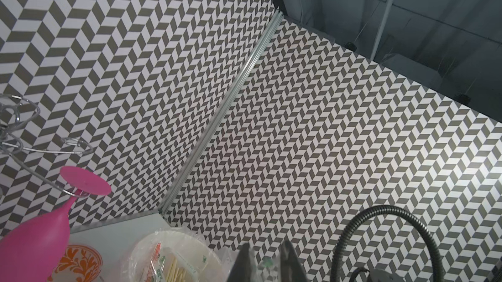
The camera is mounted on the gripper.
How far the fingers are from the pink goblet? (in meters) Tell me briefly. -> The gap is 0.411 m.
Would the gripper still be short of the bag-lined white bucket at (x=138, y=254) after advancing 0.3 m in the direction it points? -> no
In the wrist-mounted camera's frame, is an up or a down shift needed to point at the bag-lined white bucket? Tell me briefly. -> In the picture, down.
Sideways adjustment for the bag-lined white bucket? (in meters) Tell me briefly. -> Estimate: 0.212 m to the left.
